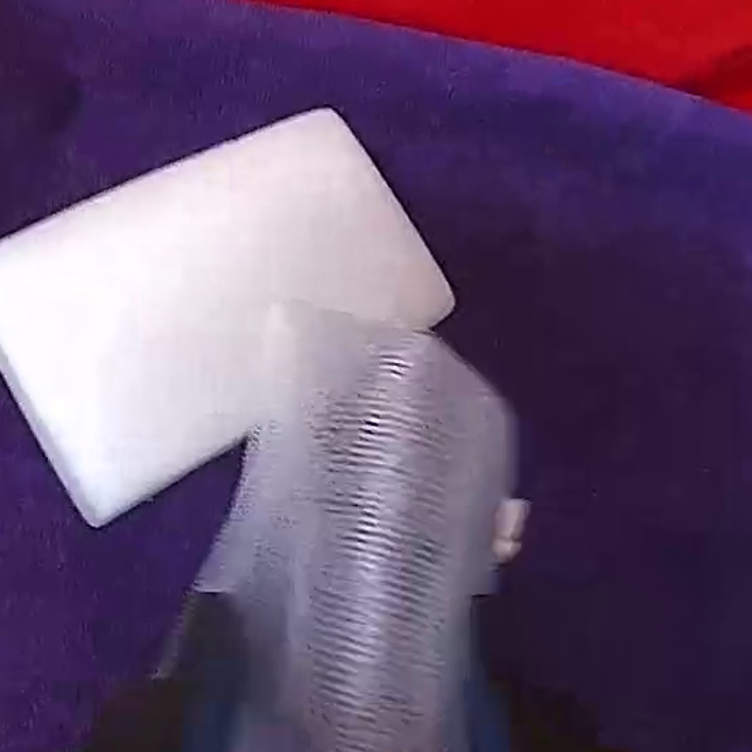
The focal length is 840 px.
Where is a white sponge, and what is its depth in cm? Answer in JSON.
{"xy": [119, 311], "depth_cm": 13.4}
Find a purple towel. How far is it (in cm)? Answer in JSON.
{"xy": [648, 255], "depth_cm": 21.1}
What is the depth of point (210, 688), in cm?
9.7
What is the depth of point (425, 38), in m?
0.182
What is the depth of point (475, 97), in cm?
18.7
